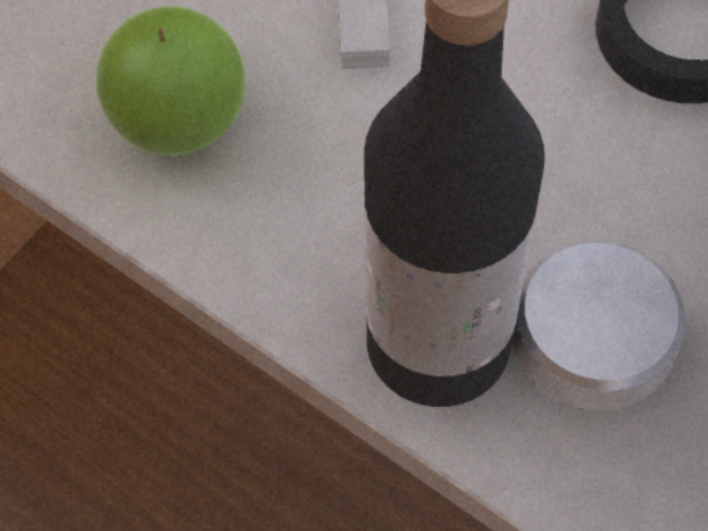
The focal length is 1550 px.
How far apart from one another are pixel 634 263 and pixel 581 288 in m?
0.031

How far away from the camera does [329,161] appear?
34.19 inches

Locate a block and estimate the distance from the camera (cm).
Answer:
(362, 15), 89.4 cm

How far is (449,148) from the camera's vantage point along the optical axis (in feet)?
1.995

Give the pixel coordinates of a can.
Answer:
(597,325)

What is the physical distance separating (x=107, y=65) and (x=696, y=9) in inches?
13.66

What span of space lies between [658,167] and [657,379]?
14.0 cm

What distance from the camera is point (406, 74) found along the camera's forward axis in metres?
0.895

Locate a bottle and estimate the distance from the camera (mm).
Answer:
(451,198), 623 mm

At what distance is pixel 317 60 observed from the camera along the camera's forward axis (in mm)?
901

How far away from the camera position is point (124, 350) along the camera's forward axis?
5.963 ft

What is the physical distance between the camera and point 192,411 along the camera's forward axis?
178.0 centimetres

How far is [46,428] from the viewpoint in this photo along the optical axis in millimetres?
1773

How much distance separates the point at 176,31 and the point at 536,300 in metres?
0.237

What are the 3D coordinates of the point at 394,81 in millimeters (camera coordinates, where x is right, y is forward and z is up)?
(23, 893, 106)

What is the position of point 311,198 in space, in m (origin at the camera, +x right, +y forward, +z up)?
(-0.024, 0.857, 0.037)

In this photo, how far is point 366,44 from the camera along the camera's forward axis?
2.903ft
